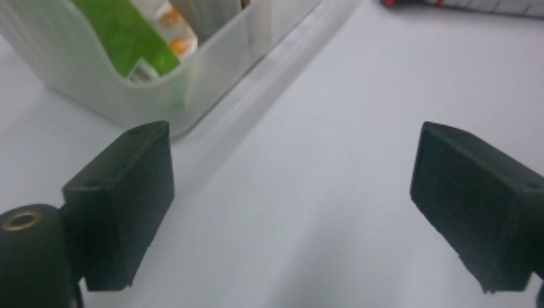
how far apart the surface at (192,41) and the surface at (462,157)
Round it. Tell me briefly.
Answer: Roughly 16 centimetres.
How far away from the viewer does the surface at (279,147) sit? Round it. Tell me briefly.
Answer: Its depth is about 20 centimetres.
Who's closer to the camera, the surface at (462,157) or the surface at (192,41)? Tell me briefly.
Answer: The surface at (462,157) is closer to the camera.
camera distance: the surface at (214,142) less than the surface at (296,261)? Return a boolean.
Answer: false
